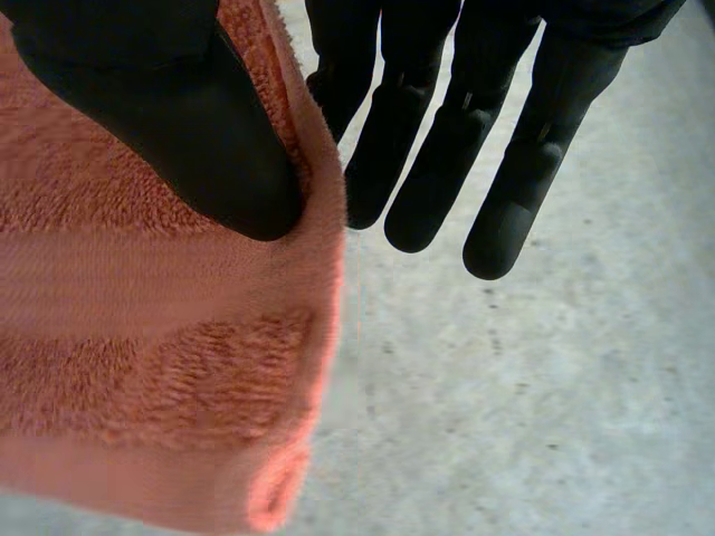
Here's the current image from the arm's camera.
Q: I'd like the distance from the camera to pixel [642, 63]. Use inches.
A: 21.2 in
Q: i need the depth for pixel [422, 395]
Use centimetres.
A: 42.6 cm
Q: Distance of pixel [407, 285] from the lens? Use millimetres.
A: 441 mm
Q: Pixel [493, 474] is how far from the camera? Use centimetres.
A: 42.4 cm
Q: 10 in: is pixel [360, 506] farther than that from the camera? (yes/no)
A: yes
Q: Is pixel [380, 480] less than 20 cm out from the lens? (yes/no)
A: no
